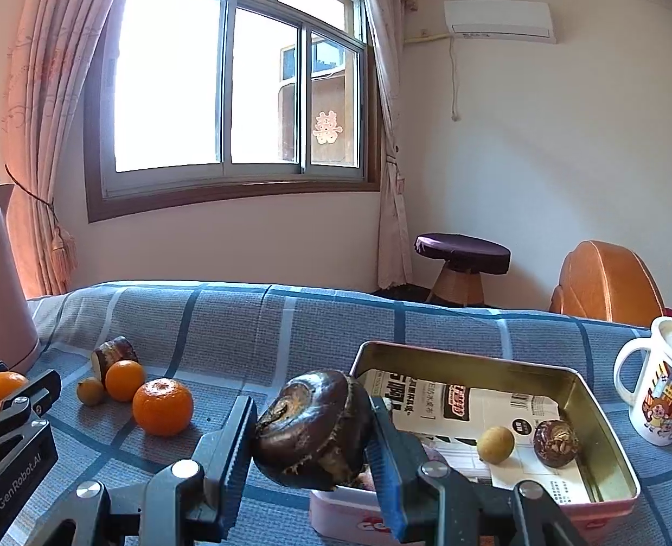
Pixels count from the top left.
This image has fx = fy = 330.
Q: does the dark chestnut at (311,437) sit closer to the lens than the surface at (441,80) does
True or false?
A: True
Q: whether the surface at (98,478) is farther from the viewer than the surface at (231,184)
True or false?
A: False
Q: Give me the depth of the surface at (420,114). [inches] No need to be exact. Answer in a sentence.
A: Seen from the camera, the surface at (420,114) lies at a depth of 90 inches.
